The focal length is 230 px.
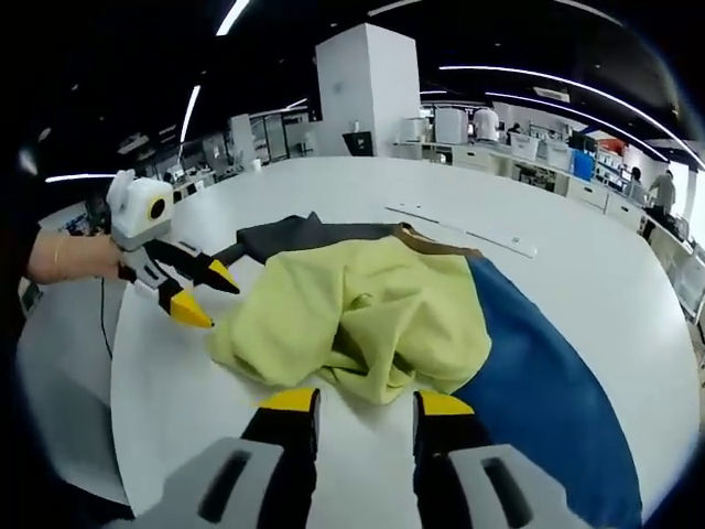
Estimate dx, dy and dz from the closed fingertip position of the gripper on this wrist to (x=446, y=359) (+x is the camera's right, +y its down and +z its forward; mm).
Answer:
(44, -4, 14)

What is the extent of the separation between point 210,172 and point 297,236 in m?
5.384

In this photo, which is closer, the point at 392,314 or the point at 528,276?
the point at 392,314

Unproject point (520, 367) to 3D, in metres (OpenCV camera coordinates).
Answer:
(0.127, 0.068, 0.148)

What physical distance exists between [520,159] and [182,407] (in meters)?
2.347

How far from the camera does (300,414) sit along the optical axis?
0.272ft

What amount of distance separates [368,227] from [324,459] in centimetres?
32.4

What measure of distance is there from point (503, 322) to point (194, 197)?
5.050ft

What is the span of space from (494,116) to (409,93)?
1.742 m

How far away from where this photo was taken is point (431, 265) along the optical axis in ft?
0.865

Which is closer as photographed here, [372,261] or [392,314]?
[392,314]

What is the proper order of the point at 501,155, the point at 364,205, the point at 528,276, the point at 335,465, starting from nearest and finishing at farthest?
the point at 335,465
the point at 528,276
the point at 364,205
the point at 501,155

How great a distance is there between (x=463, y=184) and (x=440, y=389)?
2.029ft

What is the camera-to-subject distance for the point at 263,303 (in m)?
0.187

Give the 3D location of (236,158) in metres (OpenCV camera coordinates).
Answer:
(-3.209, -3.147, 4.568)

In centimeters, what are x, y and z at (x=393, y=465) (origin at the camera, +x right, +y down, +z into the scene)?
(1.9, 11.4, 11.1)

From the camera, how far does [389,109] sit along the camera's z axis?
2224 mm

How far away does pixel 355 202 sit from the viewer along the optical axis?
0.498 m

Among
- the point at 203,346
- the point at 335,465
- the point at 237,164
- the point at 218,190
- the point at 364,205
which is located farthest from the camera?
the point at 237,164

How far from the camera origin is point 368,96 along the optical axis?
2037mm

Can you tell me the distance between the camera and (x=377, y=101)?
2.079m

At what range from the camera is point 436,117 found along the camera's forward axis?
179.8cm

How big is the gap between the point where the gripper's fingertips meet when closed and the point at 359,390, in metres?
0.027

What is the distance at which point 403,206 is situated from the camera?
1.469 feet

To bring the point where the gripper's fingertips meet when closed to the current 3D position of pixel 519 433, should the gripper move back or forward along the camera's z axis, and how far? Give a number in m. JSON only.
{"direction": "back", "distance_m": 0.021}

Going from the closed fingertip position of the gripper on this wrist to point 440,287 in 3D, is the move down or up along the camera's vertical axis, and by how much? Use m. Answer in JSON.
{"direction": "up", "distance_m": 0.051}

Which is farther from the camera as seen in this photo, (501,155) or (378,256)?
(501,155)
